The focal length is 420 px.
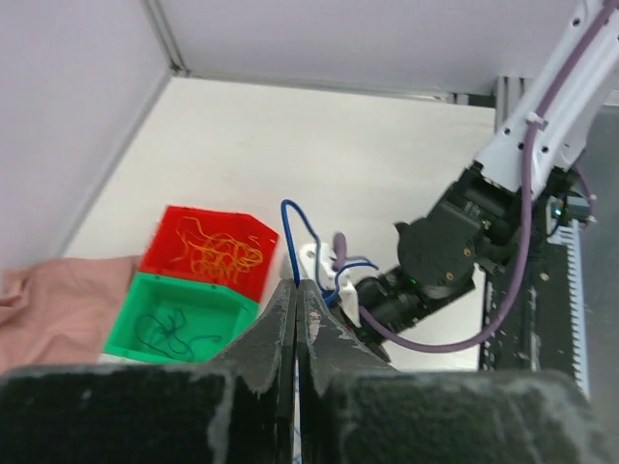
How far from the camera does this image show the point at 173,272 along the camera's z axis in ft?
1.984

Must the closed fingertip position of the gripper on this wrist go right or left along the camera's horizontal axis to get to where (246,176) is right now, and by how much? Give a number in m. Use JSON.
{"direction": "left", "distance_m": 0.114}

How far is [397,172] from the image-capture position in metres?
0.752

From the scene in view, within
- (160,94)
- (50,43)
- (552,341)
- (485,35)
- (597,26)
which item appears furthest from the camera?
(160,94)

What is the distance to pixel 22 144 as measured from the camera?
65.5 centimetres

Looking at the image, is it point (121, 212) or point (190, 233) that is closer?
point (190, 233)

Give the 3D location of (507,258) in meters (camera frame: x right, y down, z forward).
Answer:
(0.178, 0.024, 0.378)

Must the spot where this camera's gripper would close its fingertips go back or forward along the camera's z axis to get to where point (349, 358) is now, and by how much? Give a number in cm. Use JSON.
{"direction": "back", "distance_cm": 7.0}

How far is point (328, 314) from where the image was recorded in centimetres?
10.6

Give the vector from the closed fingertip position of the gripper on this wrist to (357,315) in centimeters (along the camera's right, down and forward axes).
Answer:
(4.5, 5.3, 21.0)

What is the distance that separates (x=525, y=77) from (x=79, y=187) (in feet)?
2.945

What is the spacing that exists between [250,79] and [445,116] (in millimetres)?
450

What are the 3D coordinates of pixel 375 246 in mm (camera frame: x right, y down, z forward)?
(107, 23, 680)

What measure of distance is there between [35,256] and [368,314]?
0.628 metres

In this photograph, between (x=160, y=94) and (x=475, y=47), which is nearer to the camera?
(x=475, y=47)

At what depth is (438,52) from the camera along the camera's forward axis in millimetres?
831

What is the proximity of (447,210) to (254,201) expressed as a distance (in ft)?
1.548

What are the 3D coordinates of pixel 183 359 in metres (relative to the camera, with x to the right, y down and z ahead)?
(-0.186, 0.187, 0.610)

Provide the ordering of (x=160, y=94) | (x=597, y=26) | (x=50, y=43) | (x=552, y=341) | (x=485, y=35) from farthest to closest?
(x=160, y=94) → (x=485, y=35) → (x=50, y=43) → (x=552, y=341) → (x=597, y=26)

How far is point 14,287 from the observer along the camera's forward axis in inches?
25.42

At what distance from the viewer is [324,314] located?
0.106 meters

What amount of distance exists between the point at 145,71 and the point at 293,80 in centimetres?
32.9

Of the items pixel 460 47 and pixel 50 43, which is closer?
pixel 50 43

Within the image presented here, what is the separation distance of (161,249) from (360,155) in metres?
0.392

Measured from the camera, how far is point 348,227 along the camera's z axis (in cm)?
70.2

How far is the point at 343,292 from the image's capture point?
333 millimetres

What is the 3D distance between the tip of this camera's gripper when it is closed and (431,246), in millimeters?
199
